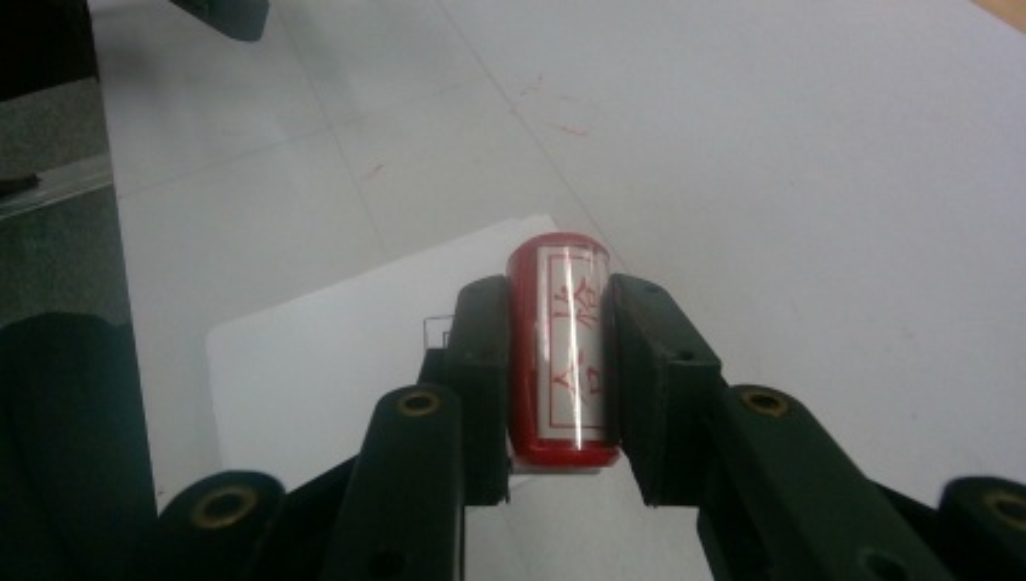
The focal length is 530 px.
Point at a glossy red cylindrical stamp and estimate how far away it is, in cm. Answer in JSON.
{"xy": [557, 269], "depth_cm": 9.7}
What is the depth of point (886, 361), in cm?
20.8
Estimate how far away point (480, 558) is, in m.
0.172
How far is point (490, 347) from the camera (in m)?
0.080
